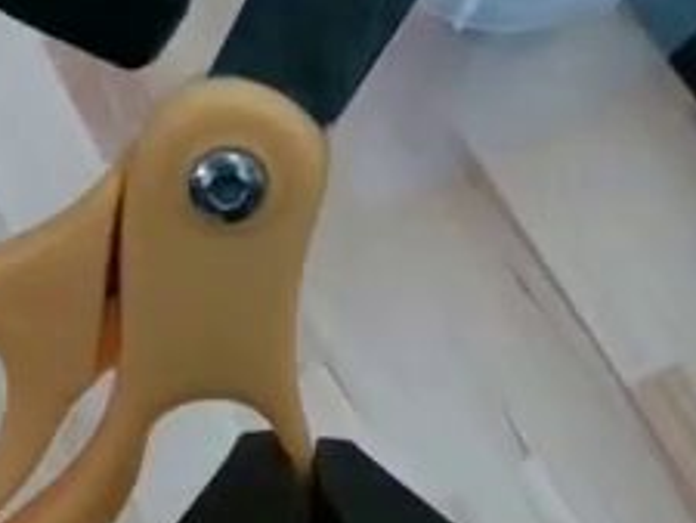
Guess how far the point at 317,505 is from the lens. About 91 millimetres.
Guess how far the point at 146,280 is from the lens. About 88 millimetres.
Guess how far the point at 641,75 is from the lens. About 432 millimetres.
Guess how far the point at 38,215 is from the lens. About 364 millimetres.
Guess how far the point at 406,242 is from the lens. About 384 millimetres.
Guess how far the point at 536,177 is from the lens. About 404 millimetres.
